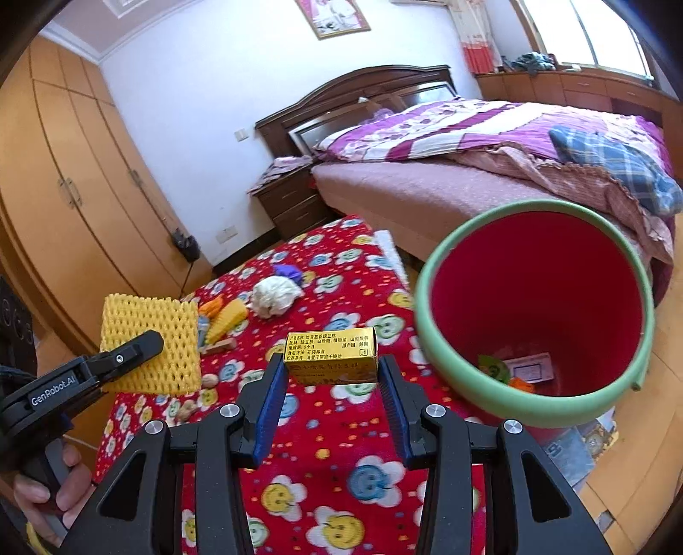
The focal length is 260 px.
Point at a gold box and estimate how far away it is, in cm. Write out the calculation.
Pixel: (331, 357)
Edges: (284, 360), (377, 354)
Span in pixels = sqrt((377 - 284)^2 + (360 - 354)^2) = 93 px
Actual span: about 4.0 cm
Depth = focal length * actual span / span in pixels = 260 * 4.0 / 93 = 11.2 cm
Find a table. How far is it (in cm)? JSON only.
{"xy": [325, 436], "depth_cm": 18.2}
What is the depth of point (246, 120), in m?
1.665
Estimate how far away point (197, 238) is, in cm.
193.9
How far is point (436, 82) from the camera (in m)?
1.907
